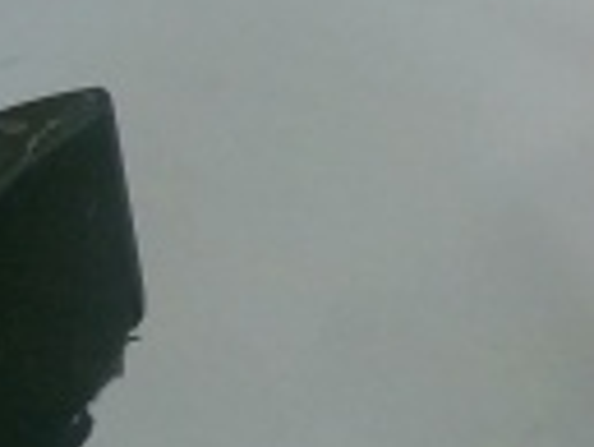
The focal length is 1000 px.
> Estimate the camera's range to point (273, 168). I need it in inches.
9.3 inches
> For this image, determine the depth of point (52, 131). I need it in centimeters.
8.4 centimeters
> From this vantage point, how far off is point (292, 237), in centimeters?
22.1 centimeters
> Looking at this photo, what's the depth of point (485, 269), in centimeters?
19.9 centimeters
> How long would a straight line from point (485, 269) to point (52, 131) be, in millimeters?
129 millimeters
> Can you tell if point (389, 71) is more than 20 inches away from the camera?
no
